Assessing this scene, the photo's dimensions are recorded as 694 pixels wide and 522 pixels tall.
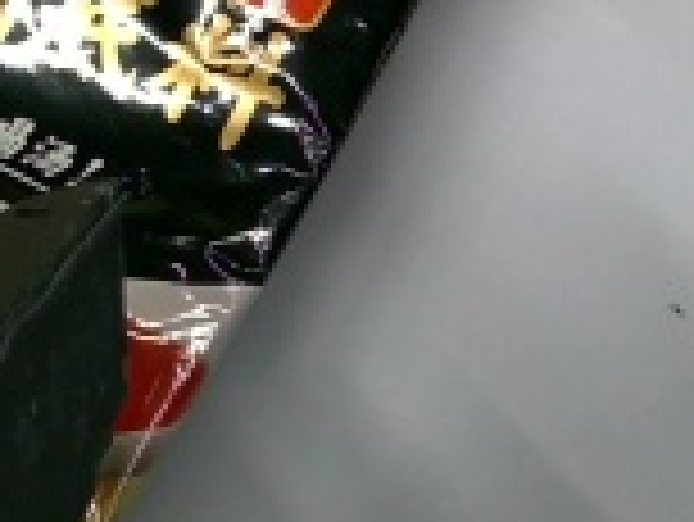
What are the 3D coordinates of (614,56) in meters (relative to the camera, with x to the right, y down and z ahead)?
(0.047, -0.036, 0.171)

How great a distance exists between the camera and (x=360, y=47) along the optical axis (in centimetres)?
13.6

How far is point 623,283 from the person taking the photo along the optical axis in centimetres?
14.8

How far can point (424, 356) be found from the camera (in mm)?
141

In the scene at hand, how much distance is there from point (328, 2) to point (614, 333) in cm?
6.3

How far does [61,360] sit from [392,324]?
0.239ft

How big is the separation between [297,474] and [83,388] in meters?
0.06

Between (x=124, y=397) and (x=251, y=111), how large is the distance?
0.04 metres

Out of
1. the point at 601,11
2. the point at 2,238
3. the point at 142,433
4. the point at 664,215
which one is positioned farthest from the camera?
the point at 601,11

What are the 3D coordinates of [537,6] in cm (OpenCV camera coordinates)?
(3.5, -4.6, 17.6)

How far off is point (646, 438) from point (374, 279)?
0.04m

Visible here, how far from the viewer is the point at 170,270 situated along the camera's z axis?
11.9 cm

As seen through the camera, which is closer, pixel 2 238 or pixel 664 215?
pixel 2 238

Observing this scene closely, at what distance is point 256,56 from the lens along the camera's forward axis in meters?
0.13

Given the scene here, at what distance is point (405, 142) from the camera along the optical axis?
160mm

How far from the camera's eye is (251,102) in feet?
0.43

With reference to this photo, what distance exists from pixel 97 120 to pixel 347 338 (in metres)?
0.05

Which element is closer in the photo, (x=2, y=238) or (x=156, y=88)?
(x=2, y=238)

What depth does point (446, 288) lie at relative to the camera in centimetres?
14.7

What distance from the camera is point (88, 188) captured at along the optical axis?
0.293 ft

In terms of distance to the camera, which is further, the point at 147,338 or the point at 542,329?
the point at 542,329

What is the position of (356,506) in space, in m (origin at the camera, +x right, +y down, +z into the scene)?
(0.001, 0.031, 0.131)

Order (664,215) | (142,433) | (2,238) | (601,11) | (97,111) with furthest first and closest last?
(601,11) → (664,215) → (97,111) → (142,433) → (2,238)
